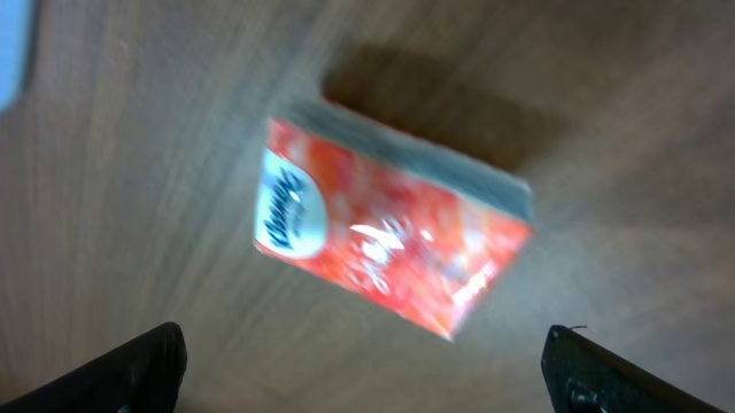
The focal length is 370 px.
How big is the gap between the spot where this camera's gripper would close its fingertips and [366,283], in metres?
0.023

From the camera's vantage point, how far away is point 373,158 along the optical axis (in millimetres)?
96

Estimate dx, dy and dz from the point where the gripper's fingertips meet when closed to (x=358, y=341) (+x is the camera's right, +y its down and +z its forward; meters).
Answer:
(-0.002, 0.034, 0.092)

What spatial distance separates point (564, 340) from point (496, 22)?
0.266ft

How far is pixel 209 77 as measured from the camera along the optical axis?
13.4 centimetres

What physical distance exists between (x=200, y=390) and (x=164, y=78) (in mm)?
241

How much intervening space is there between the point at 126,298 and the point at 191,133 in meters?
0.153

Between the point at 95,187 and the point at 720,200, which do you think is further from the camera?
the point at 95,187

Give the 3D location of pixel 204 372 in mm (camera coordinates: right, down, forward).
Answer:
(-113, 118, 262)

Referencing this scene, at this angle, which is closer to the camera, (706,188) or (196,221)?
(706,188)

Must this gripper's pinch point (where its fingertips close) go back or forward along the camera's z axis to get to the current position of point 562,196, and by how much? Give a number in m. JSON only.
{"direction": "forward", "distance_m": 0.021}

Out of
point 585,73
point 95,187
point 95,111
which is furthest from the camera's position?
point 95,187

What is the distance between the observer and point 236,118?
0.139 m

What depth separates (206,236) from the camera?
0.595ft

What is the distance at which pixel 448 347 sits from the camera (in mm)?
169

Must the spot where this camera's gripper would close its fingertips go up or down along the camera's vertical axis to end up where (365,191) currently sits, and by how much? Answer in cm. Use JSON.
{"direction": "up", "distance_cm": 3.9}

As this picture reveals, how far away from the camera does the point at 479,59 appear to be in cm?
10.3

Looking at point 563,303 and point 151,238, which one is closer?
point 563,303

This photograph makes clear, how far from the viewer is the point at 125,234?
203mm

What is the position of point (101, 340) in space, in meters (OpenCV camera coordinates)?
(-0.206, 0.106, 0.290)

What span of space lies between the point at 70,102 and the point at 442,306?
0.178 metres

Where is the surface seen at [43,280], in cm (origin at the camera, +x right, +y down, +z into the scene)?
(-23.1, 5.4, 26.6)

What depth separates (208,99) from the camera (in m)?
0.139

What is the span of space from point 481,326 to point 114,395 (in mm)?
130

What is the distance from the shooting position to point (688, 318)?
0.124m

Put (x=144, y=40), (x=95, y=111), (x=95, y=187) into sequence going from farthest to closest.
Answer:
1. (x=95, y=187)
2. (x=95, y=111)
3. (x=144, y=40)

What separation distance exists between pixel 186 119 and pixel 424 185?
0.343 ft
